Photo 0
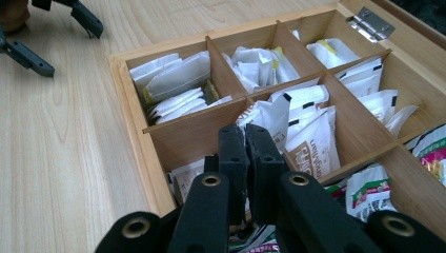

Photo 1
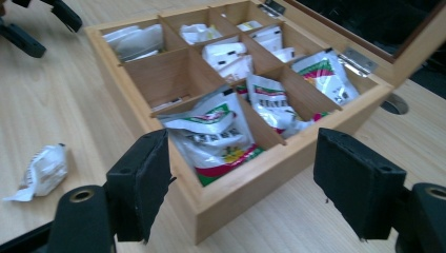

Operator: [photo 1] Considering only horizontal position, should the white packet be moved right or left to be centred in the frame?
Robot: right
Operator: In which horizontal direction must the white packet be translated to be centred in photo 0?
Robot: left
